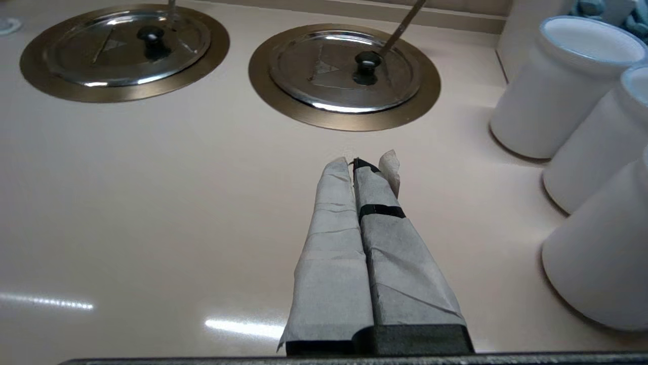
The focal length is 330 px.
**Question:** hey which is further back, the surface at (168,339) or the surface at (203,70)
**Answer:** The surface at (203,70)

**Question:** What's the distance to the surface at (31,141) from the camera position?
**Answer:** 40.2 centimeters

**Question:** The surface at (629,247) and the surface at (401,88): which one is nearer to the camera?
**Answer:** The surface at (629,247)

